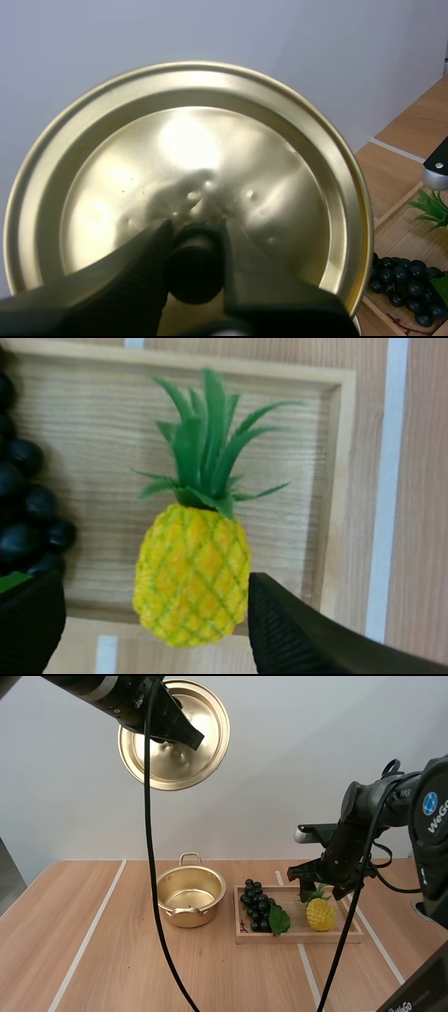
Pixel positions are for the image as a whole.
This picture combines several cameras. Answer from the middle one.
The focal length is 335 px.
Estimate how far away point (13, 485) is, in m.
0.165
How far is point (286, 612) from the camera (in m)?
0.082
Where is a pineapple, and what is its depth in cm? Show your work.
Location: (191, 572)
Edge pixels: (179, 646), (228, 394)
Span in the image = √((228 - 179)² + (646 - 394)²) = 257 px
True span ≈ 11.2 cm
Depth = focal length × true span / span in the image = 335 × 11.2 / 257 = 14.6 cm
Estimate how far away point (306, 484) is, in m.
0.199
